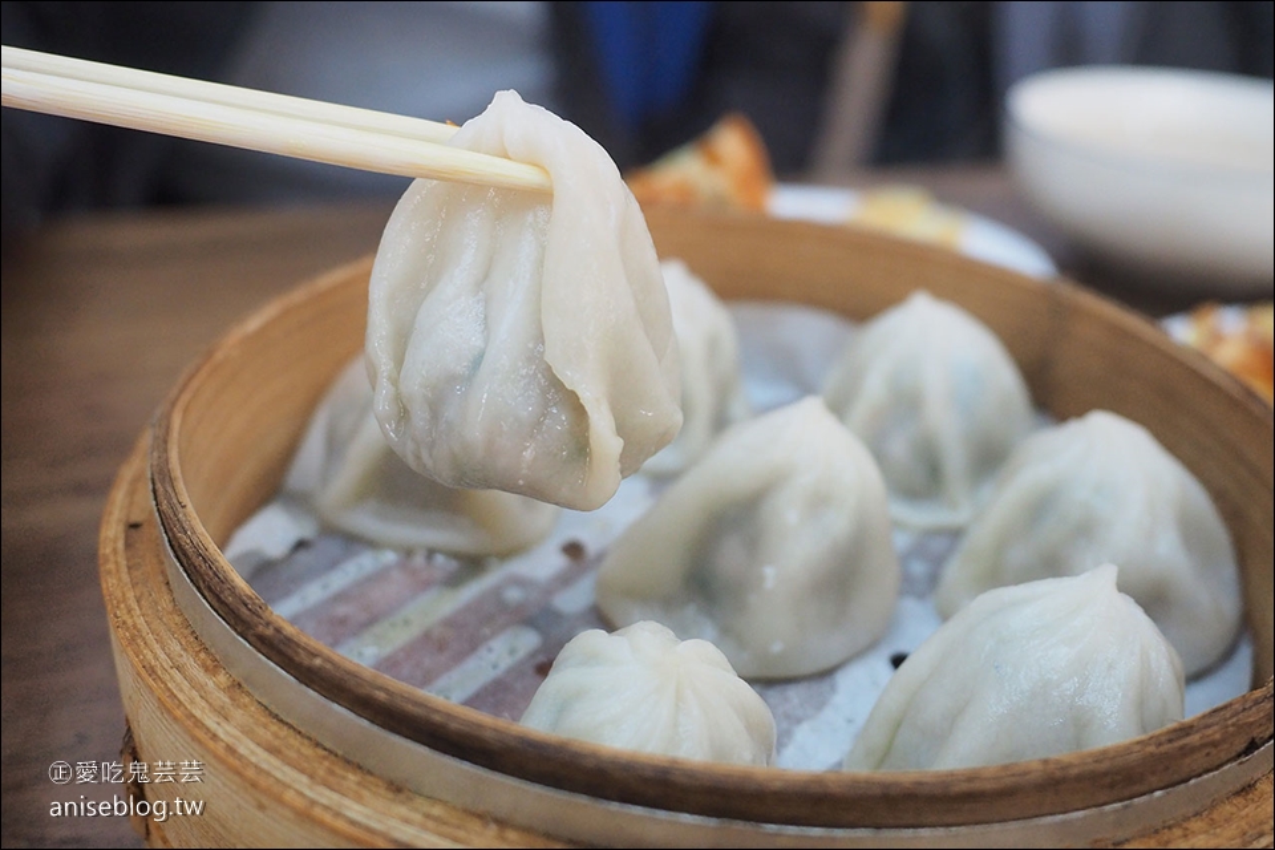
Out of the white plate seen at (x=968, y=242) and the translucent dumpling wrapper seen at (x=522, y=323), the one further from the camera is the white plate.
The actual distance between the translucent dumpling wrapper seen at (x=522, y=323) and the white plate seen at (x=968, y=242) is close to 221 mm.
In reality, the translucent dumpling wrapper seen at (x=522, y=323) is 45 mm wide.
